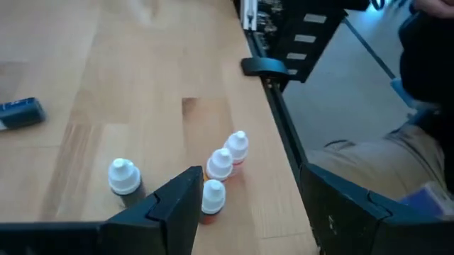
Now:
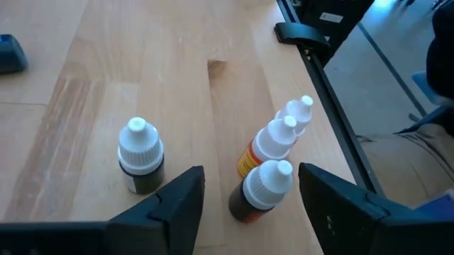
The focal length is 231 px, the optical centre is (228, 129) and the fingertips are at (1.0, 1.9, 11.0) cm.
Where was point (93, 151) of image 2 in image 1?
[94, 178]
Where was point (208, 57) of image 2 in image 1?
[182, 95]
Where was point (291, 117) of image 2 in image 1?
[225, 149]
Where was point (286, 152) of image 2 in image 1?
[229, 172]
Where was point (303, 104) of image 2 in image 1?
[238, 138]
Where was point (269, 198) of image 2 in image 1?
[211, 206]
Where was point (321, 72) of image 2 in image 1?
[279, 96]
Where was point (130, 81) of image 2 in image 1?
[121, 122]
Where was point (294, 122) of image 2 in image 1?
[228, 151]
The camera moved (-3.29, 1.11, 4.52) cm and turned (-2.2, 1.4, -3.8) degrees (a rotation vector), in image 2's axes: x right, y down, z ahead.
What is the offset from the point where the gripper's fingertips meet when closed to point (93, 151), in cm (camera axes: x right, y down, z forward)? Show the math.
Same point in image 1: (94, 178)
Lens distortion: small
Corrected for the turn = (94, 178) rotated by (2.2, -1.4, 3.8) degrees = (85, 160)
Disparity in y = 160 − 151 = 9 px, too small to triangulate
Depth ≈ 12.0 cm
Right of the camera = (x − centre x) × depth / focal length = (93 − 228) × 12.0 / 231 = -7.0 cm
Down from the camera = (y − centre y) × depth / focal length = (151 − 129) × 12.0 / 231 = 1.1 cm
From the fingertips = (right, down, depth) − fingertips = (-7.0, 1.1, 12.0) − (1.0, 1.9, 11.0) = (-8.0, -0.8, 1.0) cm
Is that point where the fingertips would close? no
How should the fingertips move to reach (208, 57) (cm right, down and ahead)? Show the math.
Same point in image 1: (182, 95)
Lens distortion: small
Corrected for the turn = (182, 95) rotated by (2.2, -1.4, 3.8) degrees = (178, 82)
Disparity in x = 178 − 208 = -30 px
Pixels from centre = 178 − 228 = -50 px
Depth = (focal length × move right − pixels from centre × move ahead) / disparity = (231 × (-3.29) − (-50) × 4.52) / (-30) = (-759.99 − (-226)) / (-30) = -533.99 / (-30) = 17.8 cm
Right of the camera = (x − centre x) × depth / focal length = (208 − 228) × 17.8 / 231 = -1.5 cm
Down from the camera = (y − centre y) × depth / focal length = (57 − 129) × 17.8 / 231 = -5.5 cm
From the fingertips = (right, down, depth) − fingertips = (-1.5, -5.5, 17.8) − (1.0, 1.9, 11.0) = (-2.5, -7.4, 6.8) cm
Is that point where the fingertips would close? no
